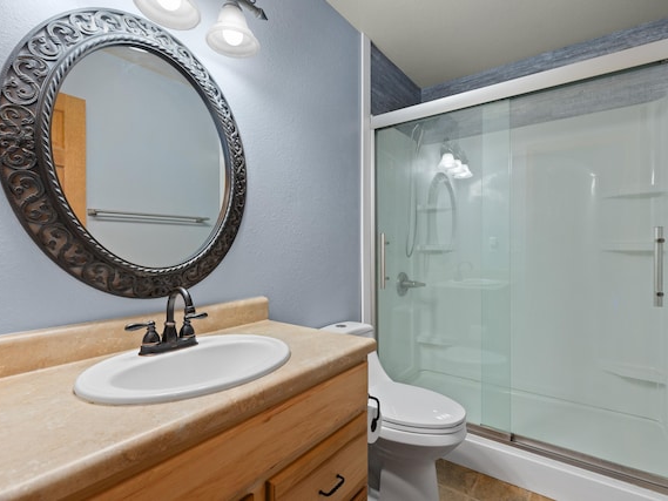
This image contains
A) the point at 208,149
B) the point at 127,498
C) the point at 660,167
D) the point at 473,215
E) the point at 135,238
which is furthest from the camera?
the point at 473,215

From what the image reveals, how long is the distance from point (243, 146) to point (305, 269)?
612 millimetres

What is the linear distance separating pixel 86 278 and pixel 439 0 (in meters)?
1.95

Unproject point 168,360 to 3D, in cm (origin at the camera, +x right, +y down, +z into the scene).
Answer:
(-44, 29, 92)

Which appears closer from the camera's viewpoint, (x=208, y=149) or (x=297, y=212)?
(x=208, y=149)

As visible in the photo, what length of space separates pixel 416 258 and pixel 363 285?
0.39 m

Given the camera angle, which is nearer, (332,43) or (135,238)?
(135,238)

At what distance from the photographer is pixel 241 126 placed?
133 cm

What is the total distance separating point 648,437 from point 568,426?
337 millimetres

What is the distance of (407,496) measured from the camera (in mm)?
1374

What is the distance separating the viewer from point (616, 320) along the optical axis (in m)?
1.82

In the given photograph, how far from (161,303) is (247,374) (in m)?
0.53

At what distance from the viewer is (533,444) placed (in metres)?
1.65

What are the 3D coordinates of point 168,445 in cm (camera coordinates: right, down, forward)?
(-25, 30, 54)

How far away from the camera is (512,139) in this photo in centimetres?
190

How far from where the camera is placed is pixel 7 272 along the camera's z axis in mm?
826

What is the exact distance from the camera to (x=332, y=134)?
1795mm

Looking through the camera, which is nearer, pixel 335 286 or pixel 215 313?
pixel 215 313

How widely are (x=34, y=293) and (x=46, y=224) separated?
17cm

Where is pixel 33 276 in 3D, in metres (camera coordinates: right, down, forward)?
(-0.73, 0.06, 0.86)

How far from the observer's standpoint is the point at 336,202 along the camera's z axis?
1.82 metres

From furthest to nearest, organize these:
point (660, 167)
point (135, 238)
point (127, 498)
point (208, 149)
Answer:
point (660, 167), point (208, 149), point (135, 238), point (127, 498)

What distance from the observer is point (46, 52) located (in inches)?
34.5
